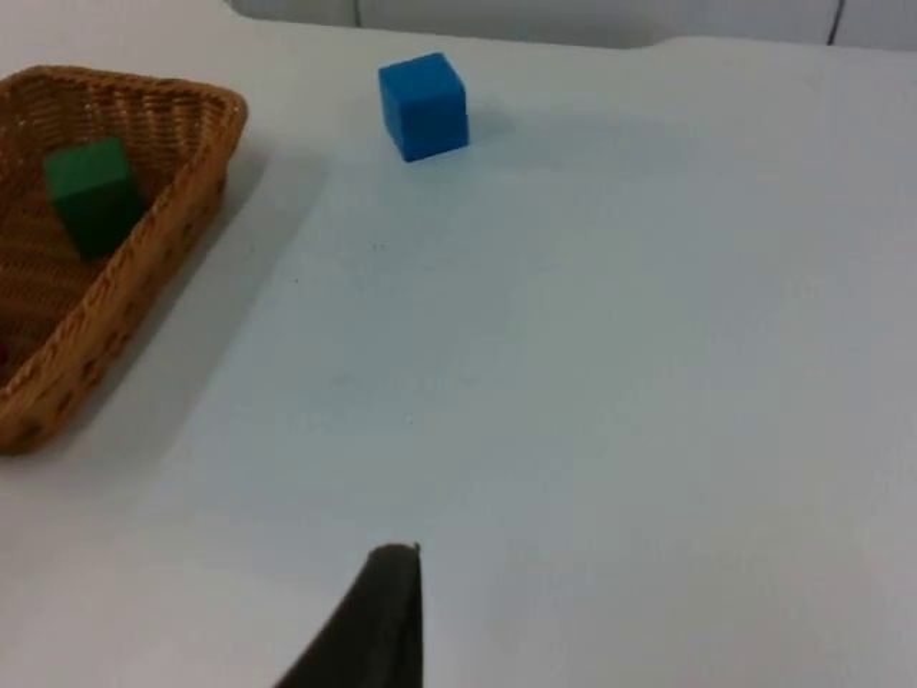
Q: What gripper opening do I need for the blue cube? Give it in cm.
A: 6.2
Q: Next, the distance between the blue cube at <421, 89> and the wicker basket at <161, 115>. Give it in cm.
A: 18.1
